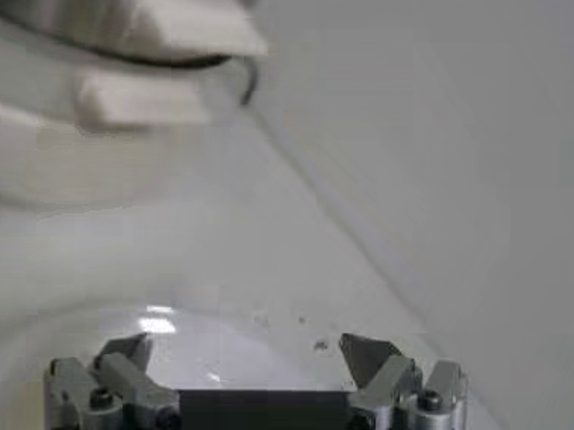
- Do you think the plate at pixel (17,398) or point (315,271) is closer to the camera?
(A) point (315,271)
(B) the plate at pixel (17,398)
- B
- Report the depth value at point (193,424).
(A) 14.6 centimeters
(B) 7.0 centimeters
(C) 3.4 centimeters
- A
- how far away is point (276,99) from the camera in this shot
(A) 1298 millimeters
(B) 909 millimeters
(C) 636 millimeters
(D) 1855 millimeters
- C
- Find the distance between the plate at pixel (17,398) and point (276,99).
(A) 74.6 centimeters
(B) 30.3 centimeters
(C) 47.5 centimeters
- C
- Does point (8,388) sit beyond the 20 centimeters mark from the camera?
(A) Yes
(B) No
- A
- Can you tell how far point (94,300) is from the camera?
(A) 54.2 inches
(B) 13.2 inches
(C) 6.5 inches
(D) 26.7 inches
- B
